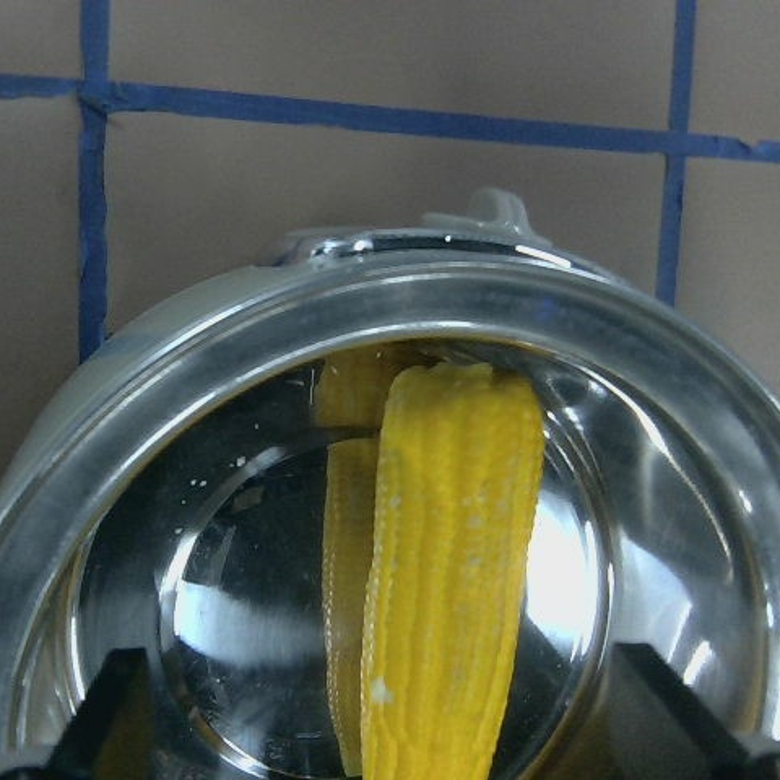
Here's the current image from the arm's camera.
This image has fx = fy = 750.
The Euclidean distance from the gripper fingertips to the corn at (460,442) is 6.8 centimeters.
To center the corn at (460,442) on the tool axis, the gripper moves 2.7 centimeters right and 3.9 centimeters up.
